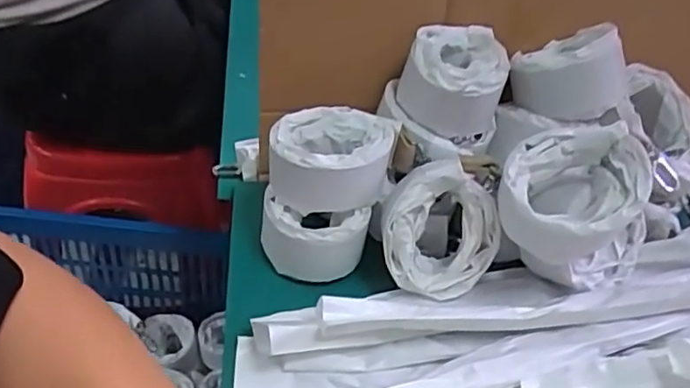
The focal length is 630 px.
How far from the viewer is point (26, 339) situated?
0.29m

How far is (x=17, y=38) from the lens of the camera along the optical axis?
0.86 m

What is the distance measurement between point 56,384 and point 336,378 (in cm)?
19.8

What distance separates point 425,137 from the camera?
51.3 cm

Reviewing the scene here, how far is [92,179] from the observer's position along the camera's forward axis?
1008 millimetres

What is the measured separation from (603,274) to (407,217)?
0.17 m

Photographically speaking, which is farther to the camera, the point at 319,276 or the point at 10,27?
the point at 10,27

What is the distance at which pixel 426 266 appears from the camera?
0.49m

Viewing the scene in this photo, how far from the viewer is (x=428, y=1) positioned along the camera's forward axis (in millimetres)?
581

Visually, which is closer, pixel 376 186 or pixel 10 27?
pixel 376 186

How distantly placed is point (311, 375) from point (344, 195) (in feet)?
0.44

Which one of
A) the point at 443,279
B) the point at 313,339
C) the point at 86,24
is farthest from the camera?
the point at 86,24

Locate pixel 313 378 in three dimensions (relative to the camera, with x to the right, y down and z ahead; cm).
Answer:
(-2.2, 12.9, 43.6)

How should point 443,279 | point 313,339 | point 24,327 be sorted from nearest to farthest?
point 24,327, point 313,339, point 443,279

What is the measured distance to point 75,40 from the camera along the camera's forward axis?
2.803ft

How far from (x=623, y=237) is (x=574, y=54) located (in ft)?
0.51

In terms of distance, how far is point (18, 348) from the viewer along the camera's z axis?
29.3 centimetres

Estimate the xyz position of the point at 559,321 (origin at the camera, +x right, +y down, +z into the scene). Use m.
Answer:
(0.151, 0.090, 0.449)

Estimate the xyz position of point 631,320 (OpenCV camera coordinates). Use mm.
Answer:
(205, 91, 458)

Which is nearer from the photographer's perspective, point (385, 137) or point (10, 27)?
point (385, 137)

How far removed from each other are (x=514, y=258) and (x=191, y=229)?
563 mm

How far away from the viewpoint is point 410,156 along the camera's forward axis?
1.688ft
